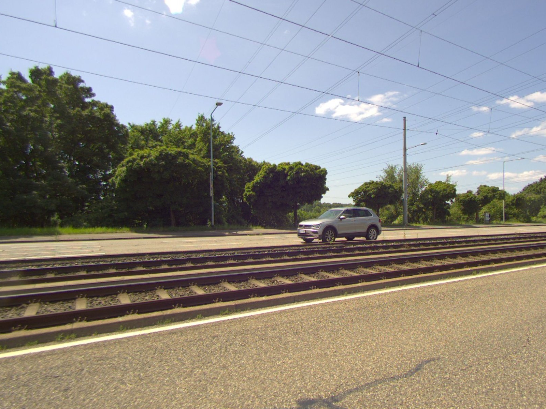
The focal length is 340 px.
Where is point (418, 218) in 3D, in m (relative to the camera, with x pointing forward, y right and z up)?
(42.51, 18.72, -1.69)

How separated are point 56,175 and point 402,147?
31855mm

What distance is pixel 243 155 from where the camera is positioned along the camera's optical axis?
45990 millimetres

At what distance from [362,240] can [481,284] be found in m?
8.35

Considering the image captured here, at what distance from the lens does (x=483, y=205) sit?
50.8 metres

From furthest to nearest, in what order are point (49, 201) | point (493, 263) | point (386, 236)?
point (49, 201)
point (386, 236)
point (493, 263)

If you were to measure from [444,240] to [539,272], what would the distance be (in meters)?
8.71

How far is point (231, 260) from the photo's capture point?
10.4m

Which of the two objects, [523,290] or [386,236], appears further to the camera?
[386,236]

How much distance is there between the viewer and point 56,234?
18.1 meters

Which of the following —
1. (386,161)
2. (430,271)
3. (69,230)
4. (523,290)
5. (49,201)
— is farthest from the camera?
(386,161)

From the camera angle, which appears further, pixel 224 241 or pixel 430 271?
pixel 224 241

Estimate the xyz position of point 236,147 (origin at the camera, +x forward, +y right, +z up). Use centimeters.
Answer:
(4500, -475, 732)

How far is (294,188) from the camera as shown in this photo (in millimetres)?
28674

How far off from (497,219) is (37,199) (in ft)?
169

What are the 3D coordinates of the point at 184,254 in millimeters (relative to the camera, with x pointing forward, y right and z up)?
(10873, -2807, -1534)

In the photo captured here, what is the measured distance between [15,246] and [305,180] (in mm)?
19665

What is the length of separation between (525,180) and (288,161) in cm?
6019

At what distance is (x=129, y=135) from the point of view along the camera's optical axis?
34.1 m

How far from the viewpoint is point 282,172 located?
2787 cm

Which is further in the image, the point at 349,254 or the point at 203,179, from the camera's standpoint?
the point at 203,179

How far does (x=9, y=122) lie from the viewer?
75.7 ft

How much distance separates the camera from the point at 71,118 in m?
24.6
